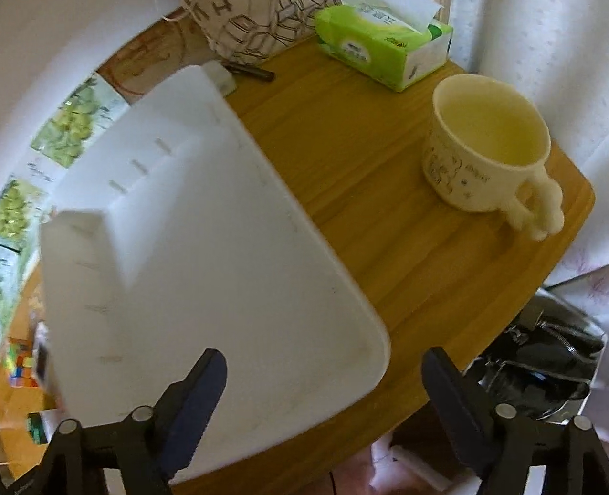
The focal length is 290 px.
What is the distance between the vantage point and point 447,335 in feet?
0.719

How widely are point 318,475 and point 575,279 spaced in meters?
0.531

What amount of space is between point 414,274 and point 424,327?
4.8cm

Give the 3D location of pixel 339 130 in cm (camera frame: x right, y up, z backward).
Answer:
(3.6, 12.7, -30.1)

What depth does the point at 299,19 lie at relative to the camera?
316 millimetres

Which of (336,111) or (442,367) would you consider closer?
(442,367)

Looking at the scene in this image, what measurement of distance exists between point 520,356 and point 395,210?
38.7cm

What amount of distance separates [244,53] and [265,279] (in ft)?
0.986

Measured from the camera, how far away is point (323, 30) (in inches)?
11.16

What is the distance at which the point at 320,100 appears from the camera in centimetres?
31.4

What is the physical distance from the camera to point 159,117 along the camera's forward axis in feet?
0.899

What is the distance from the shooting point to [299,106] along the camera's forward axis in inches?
12.64

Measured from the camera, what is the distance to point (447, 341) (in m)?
0.217

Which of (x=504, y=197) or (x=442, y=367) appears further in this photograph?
(x=504, y=197)

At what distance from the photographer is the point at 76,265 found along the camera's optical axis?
0.867 feet

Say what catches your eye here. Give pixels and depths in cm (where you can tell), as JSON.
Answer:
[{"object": "tissue pack", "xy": [382, 45], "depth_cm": 24.6}, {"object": "curtain", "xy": [607, 78]}, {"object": "cream mug", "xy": [487, 145], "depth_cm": 23.3}]

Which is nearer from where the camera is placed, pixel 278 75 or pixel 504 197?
pixel 504 197

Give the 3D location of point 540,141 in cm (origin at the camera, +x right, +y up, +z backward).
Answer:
(17.6, 8.5, -15.9)
